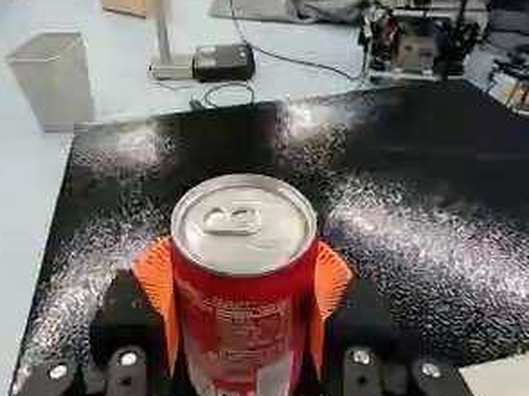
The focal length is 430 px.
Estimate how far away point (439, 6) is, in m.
2.030
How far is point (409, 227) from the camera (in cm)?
33.1
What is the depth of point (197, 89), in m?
2.379
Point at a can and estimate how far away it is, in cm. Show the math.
Position in the image: (242, 227)
Edge pixels: (179, 296), (310, 296)
Size in the image = 310 - 179 = 131 px
Real size ≈ 5.0 cm
Depth = focal length × real size / size in the image = 430 × 5.0 / 131 = 16.4 cm
